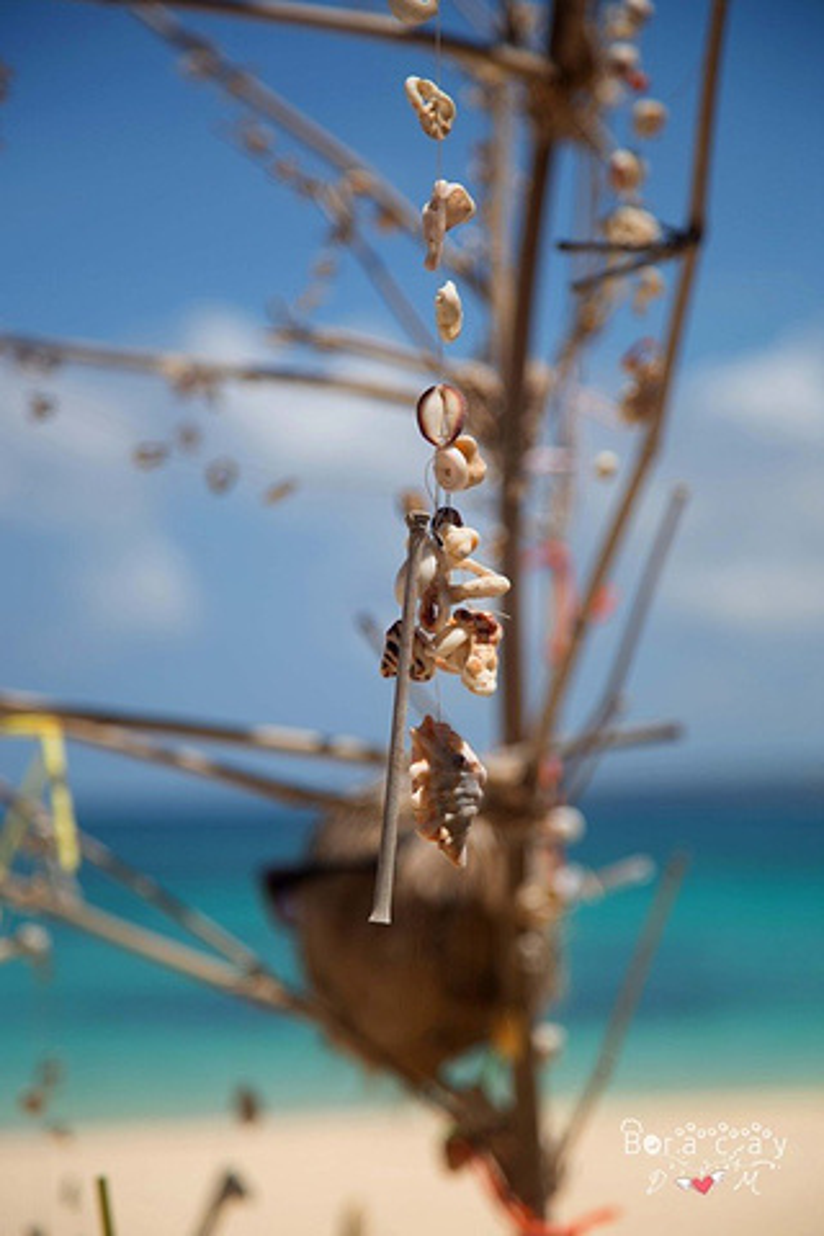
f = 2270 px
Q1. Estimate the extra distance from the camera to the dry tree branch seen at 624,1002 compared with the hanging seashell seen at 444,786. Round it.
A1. 1.0 m

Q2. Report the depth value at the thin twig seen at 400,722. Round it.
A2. 0.6 m

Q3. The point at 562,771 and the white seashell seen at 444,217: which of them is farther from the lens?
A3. the point at 562,771

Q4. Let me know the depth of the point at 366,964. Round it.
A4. 1.7 m

